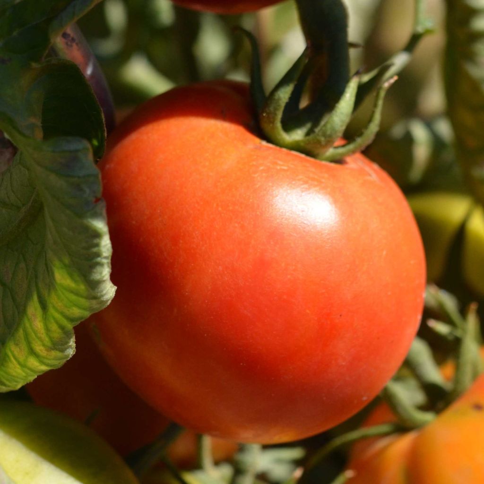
Distance from the spot at (156, 386) to the fuzzy stem at pixel (351, 439), in m? Leave out the unit.
Answer: 0.072
Distance, the spot at (355, 369) to the ripe red tomato at pixel (252, 272), in m? Leave out the unit.
Answer: 0.028
Please report the distance between the lens and the ripe red tomato at pixel (252, 272). Report lengths in m. Leave out the unit.
Answer: 0.195
How far away from the viewer does the fuzzy stem at pixel (351, 439) sit, in m? Leave out the unit.
Answer: 0.264
Distance from the spot at (253, 143) to the spot at (222, 350), in m? Leave out the unit.
Answer: 0.038
How far away from the viewer does the spot at (156, 386) sit, in m? Leave out the unit.
Answer: 0.207
